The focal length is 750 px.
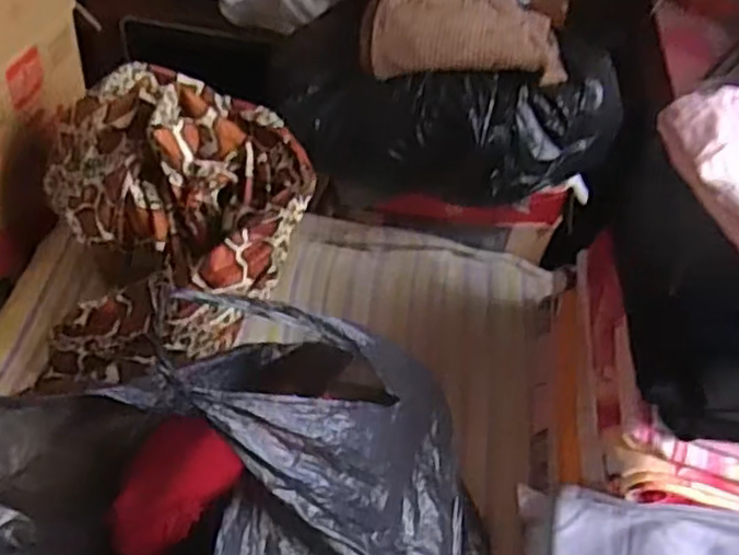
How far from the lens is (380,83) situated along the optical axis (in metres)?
1.063

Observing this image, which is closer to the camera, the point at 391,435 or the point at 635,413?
the point at 391,435

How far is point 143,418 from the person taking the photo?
0.792 meters

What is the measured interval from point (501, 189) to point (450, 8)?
268 millimetres

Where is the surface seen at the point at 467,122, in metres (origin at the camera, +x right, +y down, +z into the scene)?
(0.134, -0.211, 1.027)

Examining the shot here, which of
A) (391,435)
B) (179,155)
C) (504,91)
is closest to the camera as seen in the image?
(391,435)

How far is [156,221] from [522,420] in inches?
21.56

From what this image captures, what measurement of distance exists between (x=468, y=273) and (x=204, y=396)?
2.257 feet

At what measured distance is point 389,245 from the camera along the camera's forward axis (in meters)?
1.212

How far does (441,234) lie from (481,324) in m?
0.167

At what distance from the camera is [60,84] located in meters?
1.175

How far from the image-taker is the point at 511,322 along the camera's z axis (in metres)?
1.131

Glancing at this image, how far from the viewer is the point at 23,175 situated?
45.62 inches

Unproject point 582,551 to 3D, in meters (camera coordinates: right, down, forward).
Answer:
(0.219, 0.280, 0.761)

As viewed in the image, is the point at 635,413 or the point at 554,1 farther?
the point at 554,1

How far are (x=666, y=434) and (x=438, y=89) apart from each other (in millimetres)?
550

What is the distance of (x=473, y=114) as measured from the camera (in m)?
1.029

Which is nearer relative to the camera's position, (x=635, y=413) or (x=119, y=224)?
(x=635, y=413)

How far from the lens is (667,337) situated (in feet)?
2.389

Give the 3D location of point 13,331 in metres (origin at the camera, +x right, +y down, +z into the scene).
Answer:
(-0.495, 0.075, 1.057)

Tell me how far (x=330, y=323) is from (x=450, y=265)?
61.6 cm

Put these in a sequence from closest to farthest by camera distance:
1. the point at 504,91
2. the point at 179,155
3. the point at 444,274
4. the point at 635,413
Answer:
the point at 635,413, the point at 179,155, the point at 504,91, the point at 444,274

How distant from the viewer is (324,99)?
1.107 meters
